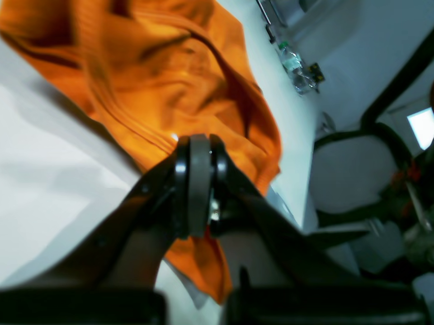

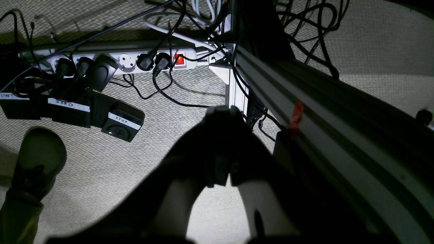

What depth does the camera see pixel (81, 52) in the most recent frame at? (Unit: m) Maybe 0.36 metres.
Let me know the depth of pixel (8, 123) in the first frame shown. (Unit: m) Somewhere near 0.12 metres.
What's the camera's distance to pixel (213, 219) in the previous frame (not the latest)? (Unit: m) Roughly 0.10 metres from the viewpoint.
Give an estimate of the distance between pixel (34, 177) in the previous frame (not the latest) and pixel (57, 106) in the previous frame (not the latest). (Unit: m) About 0.05 metres apart.
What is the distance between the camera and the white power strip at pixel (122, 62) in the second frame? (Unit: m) Around 0.38 metres.
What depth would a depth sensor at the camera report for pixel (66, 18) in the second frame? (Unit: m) Around 0.34 metres.
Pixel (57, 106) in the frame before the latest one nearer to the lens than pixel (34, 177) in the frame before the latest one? no
